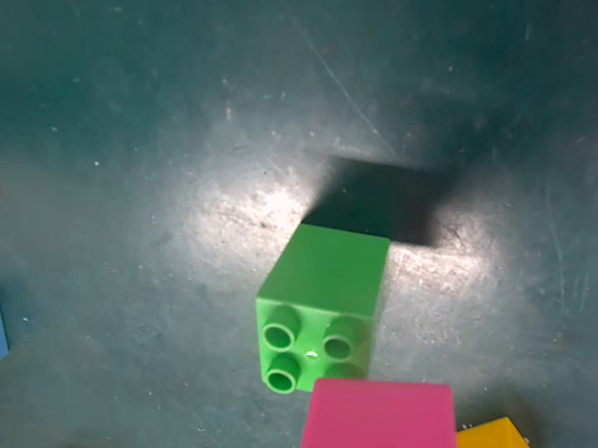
In the comparison between the green brick at column 324, row 291 and the pink brick at column 377, row 435, the closer to the camera is the pink brick.
When pixel column 157, row 120 and pixel column 408, row 88 are compared by distance to the camera, the closer is pixel column 408, row 88.
Of pixel column 544, row 87 and pixel column 369, row 221, the camera is closer to pixel column 544, row 87.
The 3D distance between the green brick at column 324, row 291 and pixel column 39, row 112 comes to 0.116m.
Seen from the camera, pixel column 259, row 114 lies at a depth of 0.133m.
Pixel column 39, row 112 appears at a camera distance of 0.159m.
